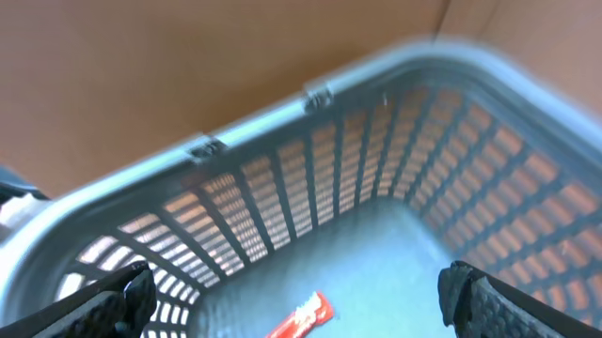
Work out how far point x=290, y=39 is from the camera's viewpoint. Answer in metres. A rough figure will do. 0.43 metres
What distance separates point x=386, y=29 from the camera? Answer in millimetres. 496 millimetres
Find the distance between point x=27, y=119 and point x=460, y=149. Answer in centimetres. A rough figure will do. 50 centimetres
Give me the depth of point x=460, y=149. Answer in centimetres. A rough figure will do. 35 centimetres
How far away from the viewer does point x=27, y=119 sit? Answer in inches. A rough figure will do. 14 inches
